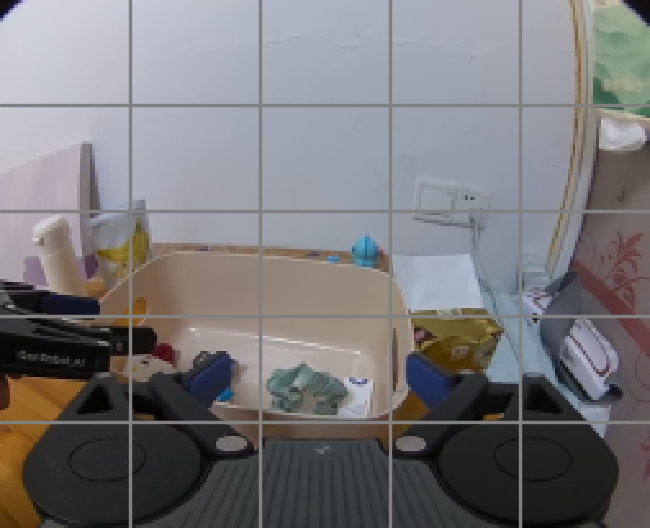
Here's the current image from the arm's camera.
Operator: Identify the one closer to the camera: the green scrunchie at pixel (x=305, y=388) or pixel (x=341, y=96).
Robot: the green scrunchie at pixel (x=305, y=388)
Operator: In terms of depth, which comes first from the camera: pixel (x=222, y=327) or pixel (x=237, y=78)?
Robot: pixel (x=222, y=327)
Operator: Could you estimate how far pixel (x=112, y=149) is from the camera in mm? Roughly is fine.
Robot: 557 millimeters
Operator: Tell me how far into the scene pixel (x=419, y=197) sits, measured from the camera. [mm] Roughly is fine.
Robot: 588 millimeters
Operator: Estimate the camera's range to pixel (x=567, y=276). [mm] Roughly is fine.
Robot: 468 millimeters
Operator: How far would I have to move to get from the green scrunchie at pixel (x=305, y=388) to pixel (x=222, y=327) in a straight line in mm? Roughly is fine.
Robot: 188 millimeters
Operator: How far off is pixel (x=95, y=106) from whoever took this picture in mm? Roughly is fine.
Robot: 494 millimeters
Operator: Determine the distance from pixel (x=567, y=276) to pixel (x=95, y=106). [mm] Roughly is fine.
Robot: 1142 millimeters
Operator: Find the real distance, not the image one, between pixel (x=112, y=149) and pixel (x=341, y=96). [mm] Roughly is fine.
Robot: 555 millimeters
